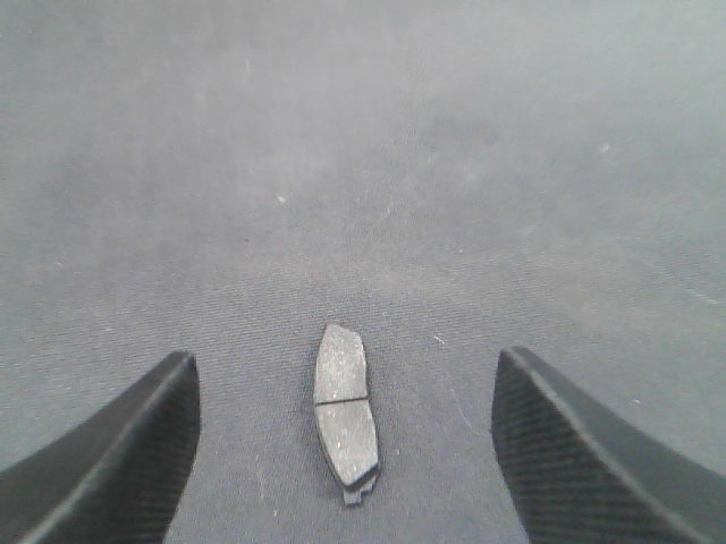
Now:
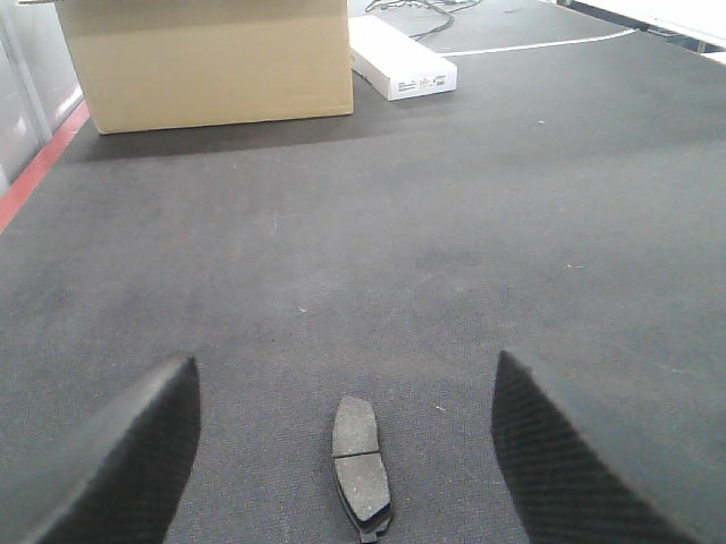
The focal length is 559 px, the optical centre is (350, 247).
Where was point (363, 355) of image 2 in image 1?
[353, 264]
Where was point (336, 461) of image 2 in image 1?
[318, 409]
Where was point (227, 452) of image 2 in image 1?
hidden
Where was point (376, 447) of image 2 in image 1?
[364, 392]
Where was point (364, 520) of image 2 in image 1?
[349, 484]
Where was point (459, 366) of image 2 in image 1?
[464, 284]
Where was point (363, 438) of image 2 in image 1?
[350, 380]
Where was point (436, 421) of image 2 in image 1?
[433, 355]
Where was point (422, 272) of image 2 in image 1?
[427, 150]
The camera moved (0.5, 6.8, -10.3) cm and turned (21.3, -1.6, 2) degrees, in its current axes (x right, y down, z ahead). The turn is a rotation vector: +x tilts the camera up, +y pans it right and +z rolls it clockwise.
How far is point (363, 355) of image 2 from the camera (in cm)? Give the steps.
In image 1: (353, 264)
Lens distortion: small
Without the rotation = (353, 264) rotated by (-21.3, 1.6, -2) degrees = (374, 484)
Parallax in y = 484 − 355 = 129 px
Pixels from centre = 484 − 247 = 237 px
Depth = (focal length × move down − pixels from centre × move ahead) / parallax = (559 × 6.8 − 237 × (-10.3)) / 129 = (3801.2 − (-2441.1)) / 129 = 6242.3 / 129 = 48.4 cm
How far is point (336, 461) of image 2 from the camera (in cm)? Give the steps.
In image 1: (318, 409)
Lens distortion: small
Without the rotation = (318, 409) rotated by (-21.3, 1.6, -2) degrees = (340, 676)
Parallax in y = 676 − 461 = 215 px
Pixels from centre = 676 − 247 = 429 px
Depth = (focal length × move down − pixels from centre × move ahead) / parallax = (559 × 6.8 − 429 × (-10.3)) / 215 = (3801.2 − (-4418.7)) / 215 = 8219.9 / 215 = 38.2 cm
